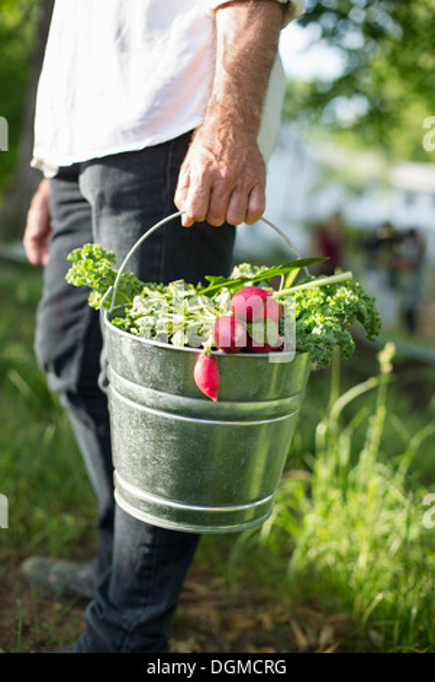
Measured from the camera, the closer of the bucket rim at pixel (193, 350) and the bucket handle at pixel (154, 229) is the bucket rim.
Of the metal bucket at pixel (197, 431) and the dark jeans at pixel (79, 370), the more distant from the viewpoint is the dark jeans.
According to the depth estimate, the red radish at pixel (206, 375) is 1.15 m from the camera.
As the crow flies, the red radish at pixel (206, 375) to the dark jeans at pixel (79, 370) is 0.50 m.
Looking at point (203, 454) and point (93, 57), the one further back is point (93, 57).
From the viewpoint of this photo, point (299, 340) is 1.22 m away.
